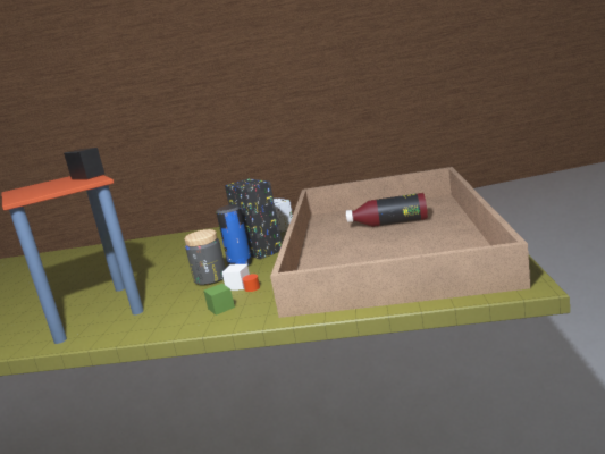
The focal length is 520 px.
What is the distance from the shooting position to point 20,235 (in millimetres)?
853

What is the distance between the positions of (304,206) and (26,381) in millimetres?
1744

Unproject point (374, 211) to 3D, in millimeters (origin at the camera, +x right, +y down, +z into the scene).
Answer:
(164, -35, 1185)

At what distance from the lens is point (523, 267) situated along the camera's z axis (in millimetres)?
797

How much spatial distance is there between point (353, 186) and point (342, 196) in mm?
41

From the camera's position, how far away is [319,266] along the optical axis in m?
1.042

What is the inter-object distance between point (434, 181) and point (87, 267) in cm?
92.7

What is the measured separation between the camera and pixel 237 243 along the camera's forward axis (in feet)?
3.586

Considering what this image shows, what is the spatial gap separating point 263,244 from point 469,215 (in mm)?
464

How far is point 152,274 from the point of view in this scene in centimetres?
118.2

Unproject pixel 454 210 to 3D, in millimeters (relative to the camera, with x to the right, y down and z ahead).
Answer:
(363, -39, 1234)

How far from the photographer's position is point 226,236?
1090 millimetres

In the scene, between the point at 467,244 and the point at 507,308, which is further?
the point at 467,244

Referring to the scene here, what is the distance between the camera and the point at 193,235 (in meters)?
1.056

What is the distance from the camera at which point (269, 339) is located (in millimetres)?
829

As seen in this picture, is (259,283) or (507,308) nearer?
(507,308)

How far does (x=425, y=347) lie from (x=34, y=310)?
1.425 meters

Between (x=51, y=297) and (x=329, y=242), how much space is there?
1.893 feet

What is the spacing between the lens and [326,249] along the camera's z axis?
3.713 ft

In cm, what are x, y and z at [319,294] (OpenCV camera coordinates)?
(2.8, 11.0, 84.1)
